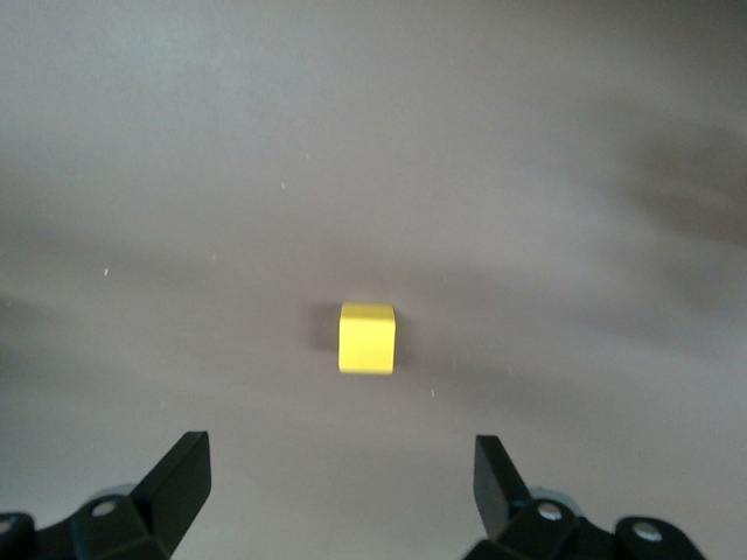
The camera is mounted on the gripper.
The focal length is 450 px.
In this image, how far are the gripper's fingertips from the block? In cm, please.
23.8 cm

